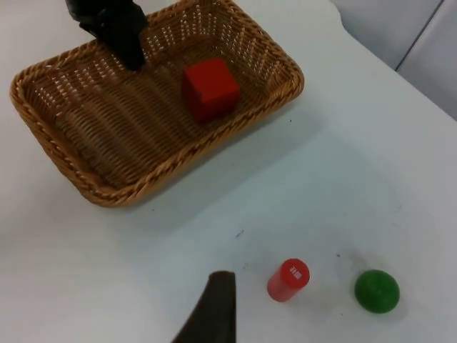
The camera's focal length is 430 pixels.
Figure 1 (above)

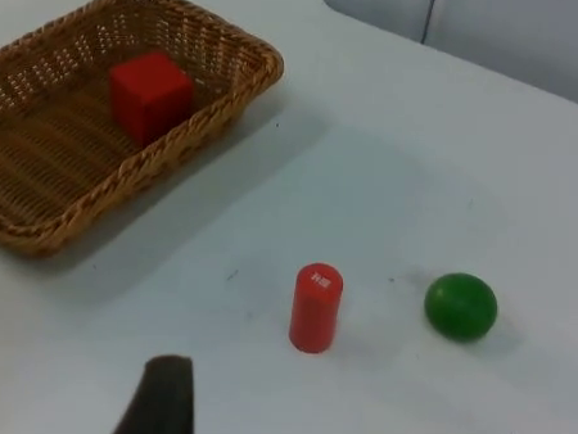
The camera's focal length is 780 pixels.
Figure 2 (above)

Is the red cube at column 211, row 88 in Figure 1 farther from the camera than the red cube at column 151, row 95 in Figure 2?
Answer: no
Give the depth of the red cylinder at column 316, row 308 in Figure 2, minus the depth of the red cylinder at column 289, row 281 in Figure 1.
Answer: 75 millimetres
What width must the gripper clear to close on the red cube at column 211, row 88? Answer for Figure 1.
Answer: 64 millimetres
